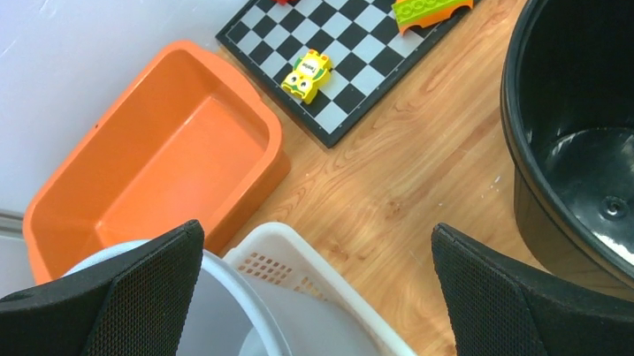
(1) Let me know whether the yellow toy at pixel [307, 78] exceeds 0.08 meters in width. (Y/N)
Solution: N.
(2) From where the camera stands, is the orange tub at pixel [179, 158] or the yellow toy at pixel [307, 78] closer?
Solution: The yellow toy.
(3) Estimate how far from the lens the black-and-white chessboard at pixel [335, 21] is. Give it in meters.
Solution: 0.571 meters.
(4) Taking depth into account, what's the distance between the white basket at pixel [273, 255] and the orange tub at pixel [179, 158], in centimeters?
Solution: 27.9 centimeters.
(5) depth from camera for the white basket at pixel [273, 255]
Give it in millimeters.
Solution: 445 millimeters.
